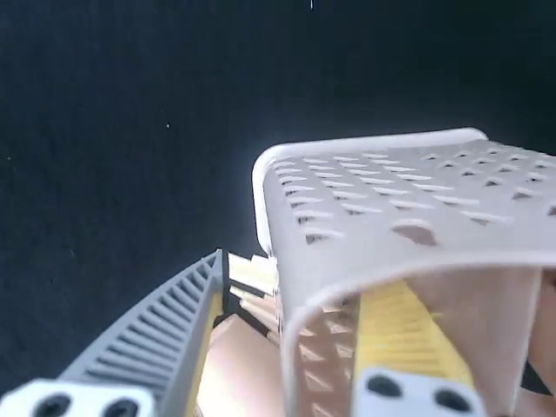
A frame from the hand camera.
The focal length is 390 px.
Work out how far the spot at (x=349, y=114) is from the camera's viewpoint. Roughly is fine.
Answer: 0.24 meters.
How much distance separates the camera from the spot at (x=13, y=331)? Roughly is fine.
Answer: 0.26 meters.
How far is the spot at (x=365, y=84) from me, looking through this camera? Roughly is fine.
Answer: 0.24 meters.
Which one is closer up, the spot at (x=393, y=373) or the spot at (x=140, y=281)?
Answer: The spot at (x=393, y=373).
